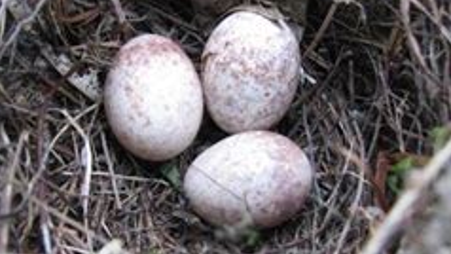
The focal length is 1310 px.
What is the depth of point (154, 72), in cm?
18.8
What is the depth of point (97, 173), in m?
0.191
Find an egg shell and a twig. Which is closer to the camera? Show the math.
Egg shell: at (154, 97), depth ≈ 18.8 cm
Twig: at (385, 239), depth ≈ 14.4 cm
Compare the depths: 14.4 < 18.8
Closer: twig
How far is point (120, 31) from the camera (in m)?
0.199
